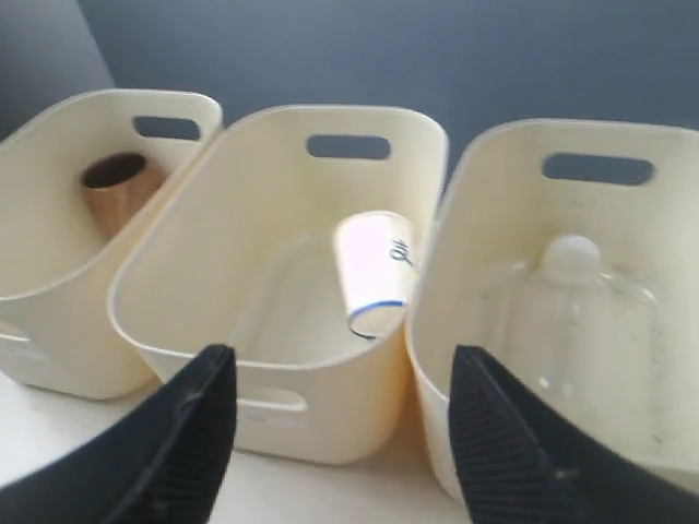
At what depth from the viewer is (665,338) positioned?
398 mm

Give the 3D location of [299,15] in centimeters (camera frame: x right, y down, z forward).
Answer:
(-6.6, -30.8, 74.7)

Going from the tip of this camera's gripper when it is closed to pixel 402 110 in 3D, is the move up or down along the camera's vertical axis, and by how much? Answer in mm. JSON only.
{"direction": "up", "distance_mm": 133}

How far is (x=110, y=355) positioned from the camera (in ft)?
1.187

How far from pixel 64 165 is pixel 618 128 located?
466 millimetres

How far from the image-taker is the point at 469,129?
76.2 cm

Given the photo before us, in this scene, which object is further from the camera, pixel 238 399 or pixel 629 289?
pixel 629 289

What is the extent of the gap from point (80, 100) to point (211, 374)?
1.584 feet

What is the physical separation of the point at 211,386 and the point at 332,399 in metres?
0.199

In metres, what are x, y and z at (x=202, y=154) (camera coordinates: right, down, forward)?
(-0.111, -0.065, 0.414)

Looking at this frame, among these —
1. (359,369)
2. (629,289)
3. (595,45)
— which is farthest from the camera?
(595,45)

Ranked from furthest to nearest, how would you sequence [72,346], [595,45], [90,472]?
[595,45] → [72,346] → [90,472]

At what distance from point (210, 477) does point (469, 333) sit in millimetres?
349

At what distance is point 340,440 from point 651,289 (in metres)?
0.278

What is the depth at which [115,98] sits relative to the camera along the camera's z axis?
505mm

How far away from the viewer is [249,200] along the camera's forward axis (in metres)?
0.464

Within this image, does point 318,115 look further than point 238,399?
Yes

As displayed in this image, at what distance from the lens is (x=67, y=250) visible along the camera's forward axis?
511 mm

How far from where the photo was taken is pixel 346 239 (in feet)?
1.481

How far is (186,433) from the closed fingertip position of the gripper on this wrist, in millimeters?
43

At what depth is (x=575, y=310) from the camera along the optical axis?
0.431 meters

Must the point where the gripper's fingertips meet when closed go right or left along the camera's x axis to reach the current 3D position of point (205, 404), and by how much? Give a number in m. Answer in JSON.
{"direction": "left", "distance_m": 0.024}

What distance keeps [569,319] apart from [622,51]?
0.355 m

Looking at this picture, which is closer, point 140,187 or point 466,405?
point 466,405

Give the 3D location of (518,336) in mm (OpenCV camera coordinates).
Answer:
(132, 76, 420)

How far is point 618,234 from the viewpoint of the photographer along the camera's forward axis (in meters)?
0.425

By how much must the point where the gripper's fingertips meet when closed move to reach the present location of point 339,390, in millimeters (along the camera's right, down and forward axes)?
(-4, 47, 161)
